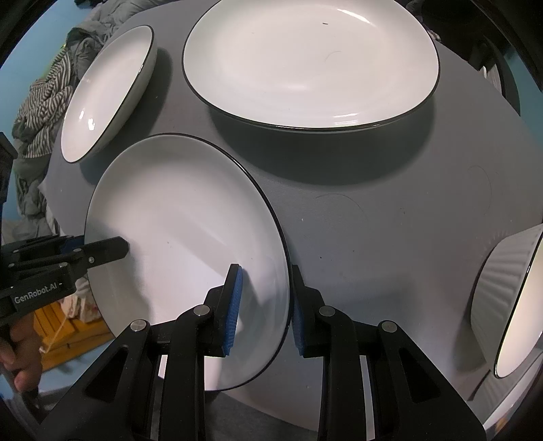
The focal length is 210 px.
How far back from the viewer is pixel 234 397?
0.445 ft

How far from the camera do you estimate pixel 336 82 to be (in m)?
0.101

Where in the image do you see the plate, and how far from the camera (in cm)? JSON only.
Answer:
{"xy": [183, 244], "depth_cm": 13.0}

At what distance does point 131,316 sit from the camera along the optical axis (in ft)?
0.446

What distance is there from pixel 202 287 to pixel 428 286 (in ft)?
0.497

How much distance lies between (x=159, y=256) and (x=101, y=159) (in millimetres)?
137

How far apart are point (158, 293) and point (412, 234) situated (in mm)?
180

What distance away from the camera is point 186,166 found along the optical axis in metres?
0.113

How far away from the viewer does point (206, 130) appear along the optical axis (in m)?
0.137

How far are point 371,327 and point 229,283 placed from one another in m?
0.066

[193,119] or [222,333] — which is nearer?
[222,333]

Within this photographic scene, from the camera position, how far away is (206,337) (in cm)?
6.4

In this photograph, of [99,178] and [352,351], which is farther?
[99,178]

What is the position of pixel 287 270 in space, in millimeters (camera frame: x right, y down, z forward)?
(12, 24, 98)

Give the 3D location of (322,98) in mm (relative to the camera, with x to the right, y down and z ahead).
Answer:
(34, -70, 102)

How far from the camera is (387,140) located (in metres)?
0.107

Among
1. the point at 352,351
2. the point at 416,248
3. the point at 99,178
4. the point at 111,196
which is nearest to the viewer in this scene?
the point at 352,351

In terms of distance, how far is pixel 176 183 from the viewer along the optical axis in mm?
124
